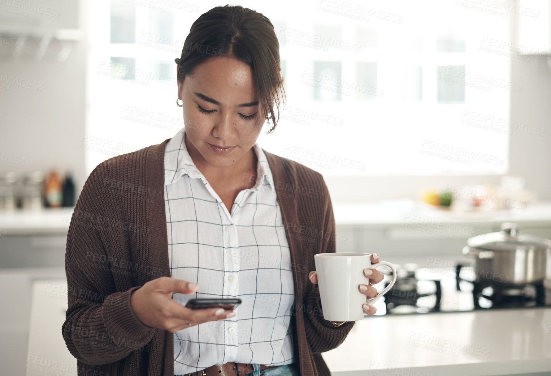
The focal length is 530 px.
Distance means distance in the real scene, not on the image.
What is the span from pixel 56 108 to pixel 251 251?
2.57m

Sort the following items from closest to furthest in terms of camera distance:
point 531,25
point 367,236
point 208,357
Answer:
point 208,357
point 367,236
point 531,25

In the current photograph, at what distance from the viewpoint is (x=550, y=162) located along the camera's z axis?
380 centimetres

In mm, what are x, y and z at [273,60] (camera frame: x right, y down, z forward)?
(-4, -242, 1015)

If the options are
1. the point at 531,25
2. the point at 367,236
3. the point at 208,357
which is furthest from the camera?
the point at 531,25

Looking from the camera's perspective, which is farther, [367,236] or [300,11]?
[300,11]

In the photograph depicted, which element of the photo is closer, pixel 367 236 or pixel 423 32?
pixel 367 236

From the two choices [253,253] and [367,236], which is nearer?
[253,253]

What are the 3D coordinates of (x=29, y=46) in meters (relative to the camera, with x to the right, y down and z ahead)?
(-1.43, -0.83, 3.13)

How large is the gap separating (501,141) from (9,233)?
10.4 feet

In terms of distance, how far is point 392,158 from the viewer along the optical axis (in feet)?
12.2

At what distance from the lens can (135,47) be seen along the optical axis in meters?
3.36

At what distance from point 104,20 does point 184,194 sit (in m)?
2.64

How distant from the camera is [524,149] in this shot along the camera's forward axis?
3.77 meters

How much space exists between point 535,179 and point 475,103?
698 mm

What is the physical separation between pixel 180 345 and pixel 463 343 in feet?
2.05

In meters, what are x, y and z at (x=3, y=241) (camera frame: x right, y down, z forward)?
(-1.30, 0.25, 2.56)

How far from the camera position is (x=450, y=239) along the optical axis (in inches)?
120

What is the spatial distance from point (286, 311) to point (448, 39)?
3138 mm

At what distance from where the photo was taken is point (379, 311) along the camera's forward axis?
1.41 m

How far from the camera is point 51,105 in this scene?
3209 millimetres

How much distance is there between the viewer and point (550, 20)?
127 inches

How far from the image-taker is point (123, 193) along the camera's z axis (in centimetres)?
102
